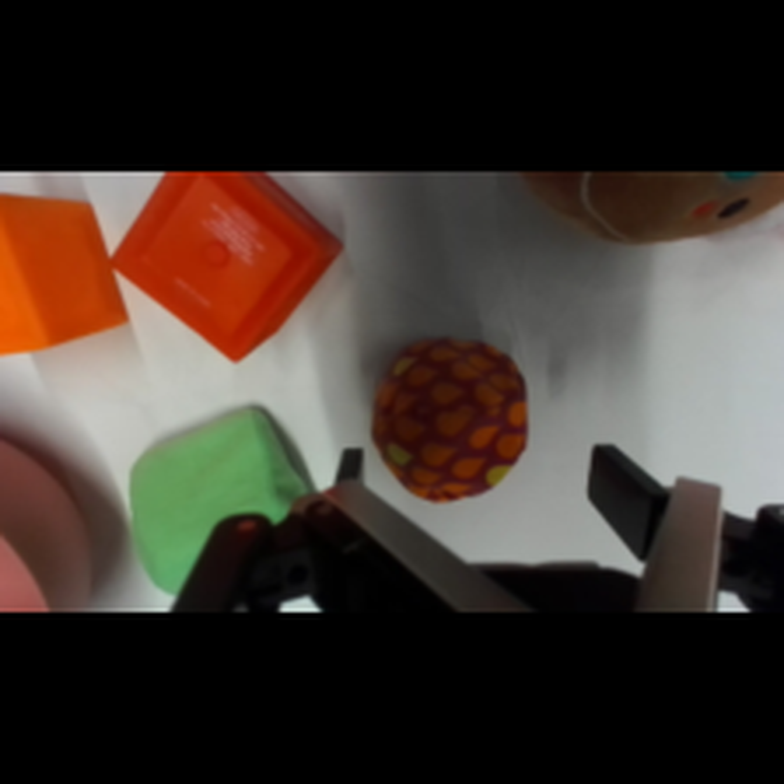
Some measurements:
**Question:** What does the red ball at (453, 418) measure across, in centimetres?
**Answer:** Around 6.1 cm, I'd say.

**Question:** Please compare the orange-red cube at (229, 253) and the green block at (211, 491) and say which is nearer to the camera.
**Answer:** Going with the orange-red cube.

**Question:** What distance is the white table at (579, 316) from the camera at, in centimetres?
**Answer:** Close to 19.7 cm.

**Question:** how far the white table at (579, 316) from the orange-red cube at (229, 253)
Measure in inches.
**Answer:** They're about 6.0 in apart.

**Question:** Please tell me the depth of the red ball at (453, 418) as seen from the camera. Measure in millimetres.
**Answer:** It's about 157 mm away.

